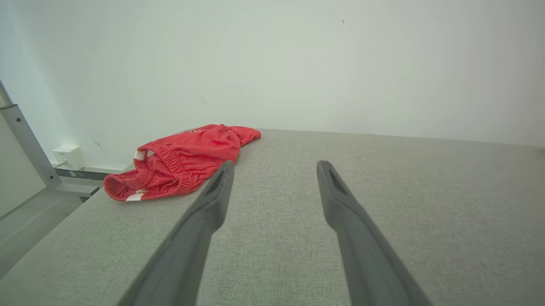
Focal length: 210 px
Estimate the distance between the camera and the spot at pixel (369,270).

0.062 metres

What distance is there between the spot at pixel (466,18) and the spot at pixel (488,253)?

0.599 metres

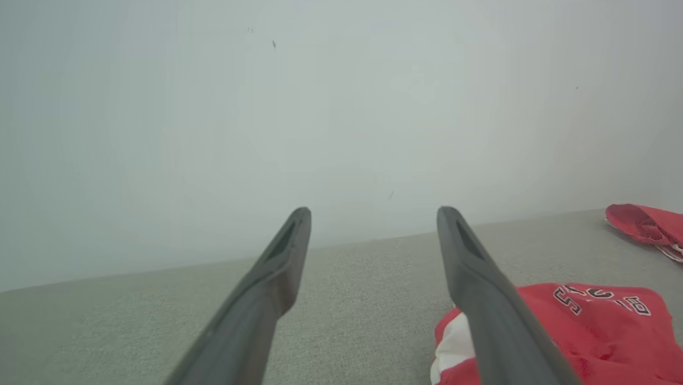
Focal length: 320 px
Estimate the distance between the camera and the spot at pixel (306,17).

0.452 metres

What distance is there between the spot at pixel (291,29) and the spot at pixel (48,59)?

0.301 metres

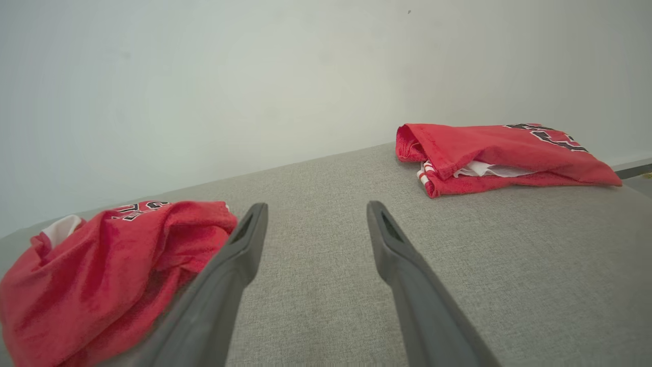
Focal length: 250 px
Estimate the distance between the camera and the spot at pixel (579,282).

0.171 metres

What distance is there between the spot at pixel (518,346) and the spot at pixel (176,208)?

0.268 metres

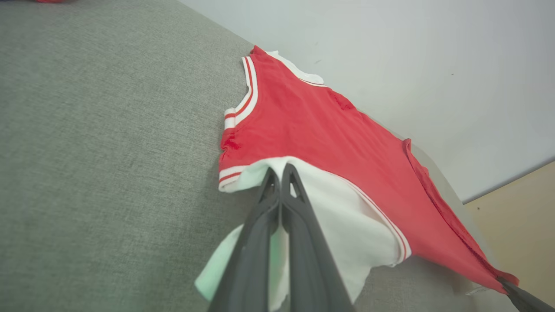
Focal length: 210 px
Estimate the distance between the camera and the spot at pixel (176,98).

0.189 metres

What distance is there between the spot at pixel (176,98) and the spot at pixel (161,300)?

0.159 metres

